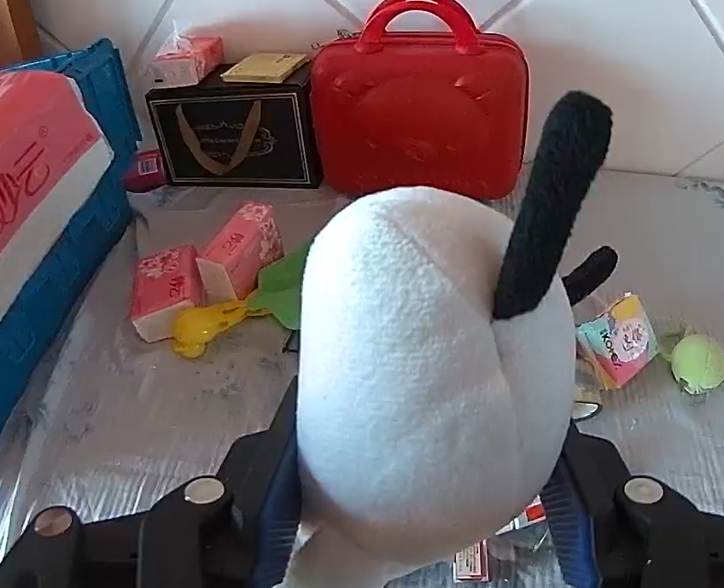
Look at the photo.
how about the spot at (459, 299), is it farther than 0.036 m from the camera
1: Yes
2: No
1
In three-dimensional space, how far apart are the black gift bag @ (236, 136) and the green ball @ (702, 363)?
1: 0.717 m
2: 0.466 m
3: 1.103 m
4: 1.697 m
1
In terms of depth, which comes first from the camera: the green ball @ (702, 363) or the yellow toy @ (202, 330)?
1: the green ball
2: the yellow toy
1
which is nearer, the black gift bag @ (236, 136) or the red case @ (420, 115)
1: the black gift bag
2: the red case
2
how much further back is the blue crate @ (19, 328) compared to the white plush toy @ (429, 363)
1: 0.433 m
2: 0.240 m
1
